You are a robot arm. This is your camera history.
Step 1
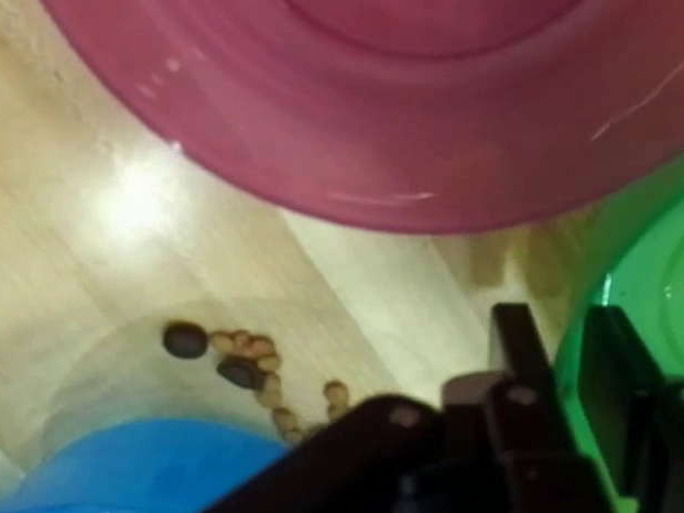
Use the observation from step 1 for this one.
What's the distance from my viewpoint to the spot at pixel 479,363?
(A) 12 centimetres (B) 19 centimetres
(B)
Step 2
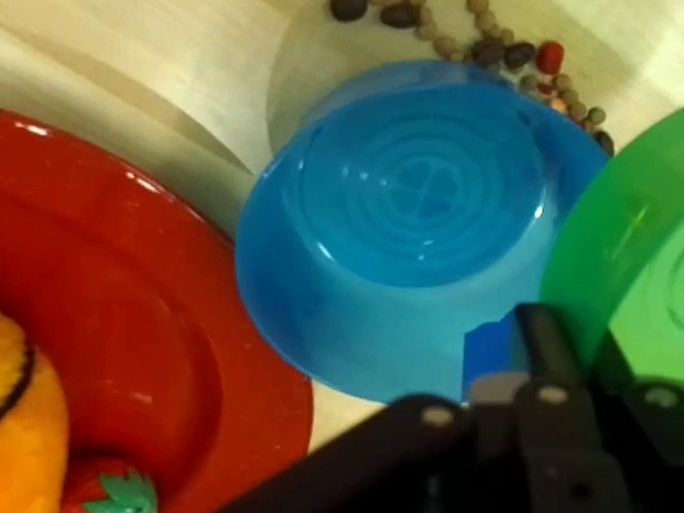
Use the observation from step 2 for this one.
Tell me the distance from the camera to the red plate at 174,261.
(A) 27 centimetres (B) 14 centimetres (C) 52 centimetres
(A)
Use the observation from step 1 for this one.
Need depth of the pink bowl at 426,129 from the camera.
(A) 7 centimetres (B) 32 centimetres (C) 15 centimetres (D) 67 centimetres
(C)
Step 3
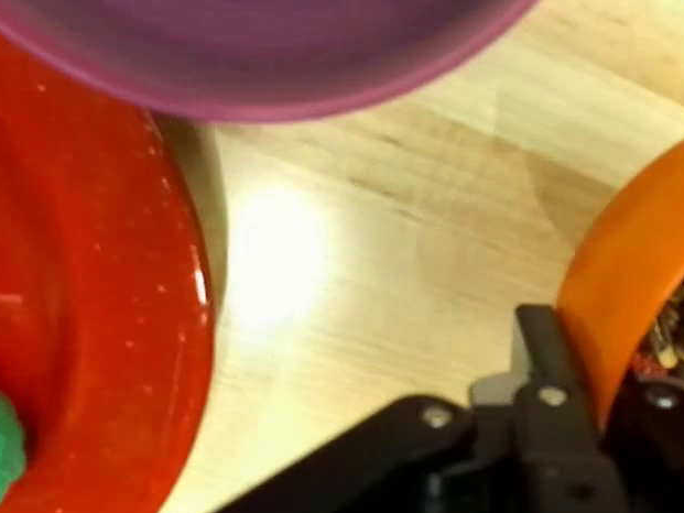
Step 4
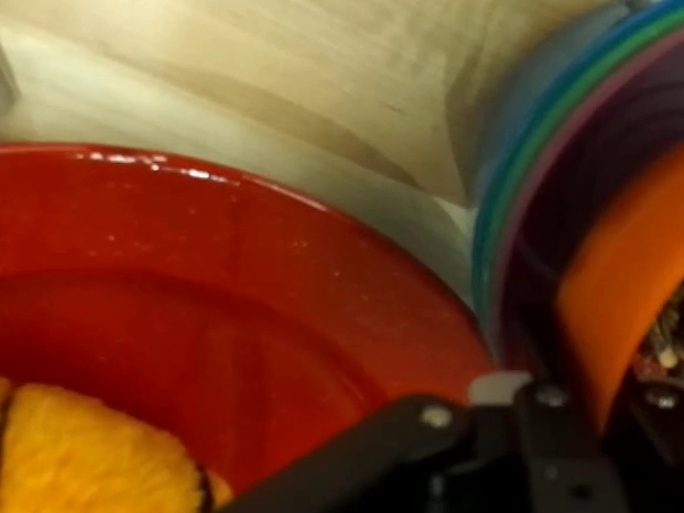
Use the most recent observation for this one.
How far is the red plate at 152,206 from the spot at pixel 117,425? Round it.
5 centimetres
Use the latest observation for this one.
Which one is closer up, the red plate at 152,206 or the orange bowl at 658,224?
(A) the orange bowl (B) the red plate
(A)
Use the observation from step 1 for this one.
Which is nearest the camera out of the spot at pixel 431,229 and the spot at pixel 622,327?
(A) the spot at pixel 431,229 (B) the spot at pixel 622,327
(A)
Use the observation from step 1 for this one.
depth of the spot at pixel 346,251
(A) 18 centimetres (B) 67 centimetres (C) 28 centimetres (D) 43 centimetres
(A)
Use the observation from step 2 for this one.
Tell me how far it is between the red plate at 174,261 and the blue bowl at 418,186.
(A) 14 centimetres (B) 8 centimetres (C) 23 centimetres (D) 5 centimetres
(B)
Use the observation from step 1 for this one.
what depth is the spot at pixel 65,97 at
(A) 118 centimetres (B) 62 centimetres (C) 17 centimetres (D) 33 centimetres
(C)
